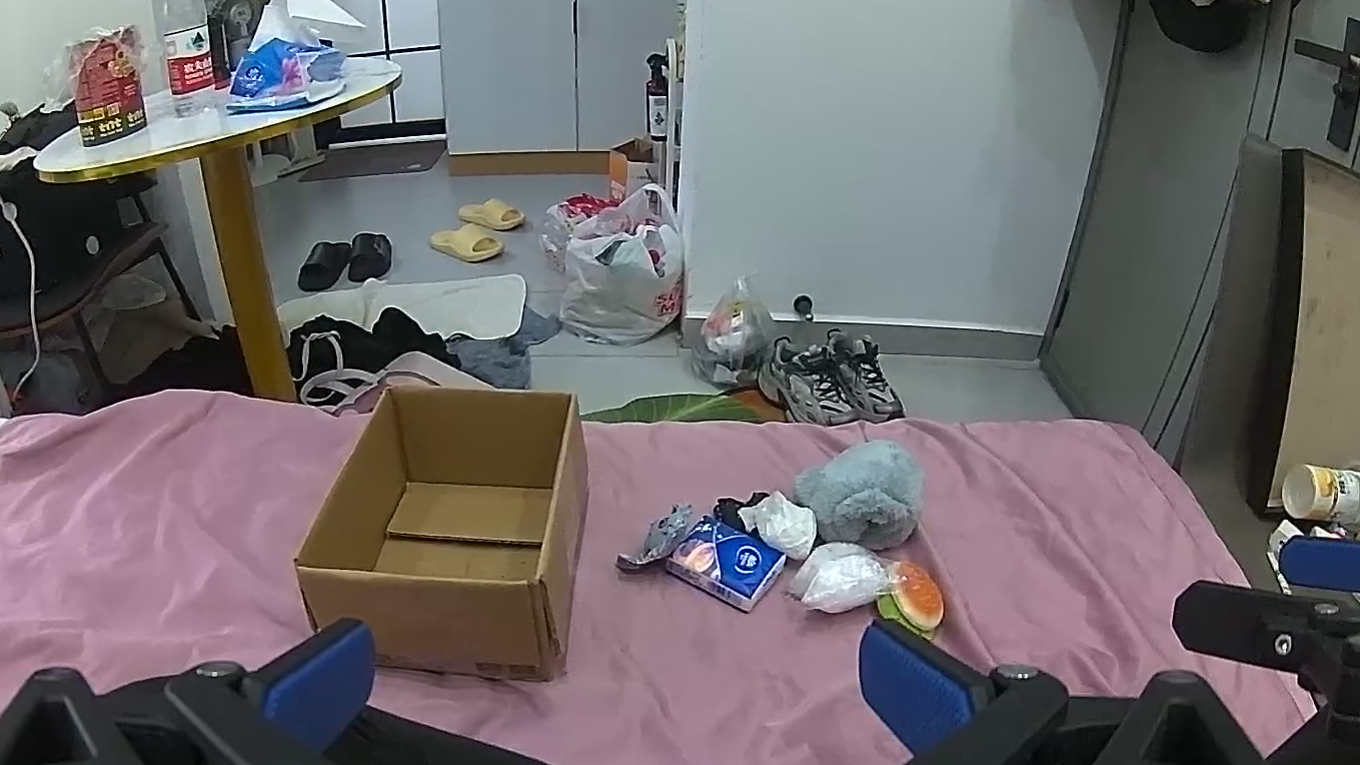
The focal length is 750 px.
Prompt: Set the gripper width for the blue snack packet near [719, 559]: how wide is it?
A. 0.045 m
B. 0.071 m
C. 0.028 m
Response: B

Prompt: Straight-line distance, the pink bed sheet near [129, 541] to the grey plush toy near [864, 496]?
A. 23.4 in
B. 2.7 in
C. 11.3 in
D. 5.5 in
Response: A

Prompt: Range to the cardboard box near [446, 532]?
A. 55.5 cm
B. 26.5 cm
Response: A

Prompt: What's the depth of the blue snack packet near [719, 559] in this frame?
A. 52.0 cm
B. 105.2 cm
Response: A

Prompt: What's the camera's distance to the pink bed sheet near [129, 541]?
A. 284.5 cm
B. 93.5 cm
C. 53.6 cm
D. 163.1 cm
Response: C

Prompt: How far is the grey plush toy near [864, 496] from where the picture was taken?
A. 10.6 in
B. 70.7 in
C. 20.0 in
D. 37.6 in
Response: C

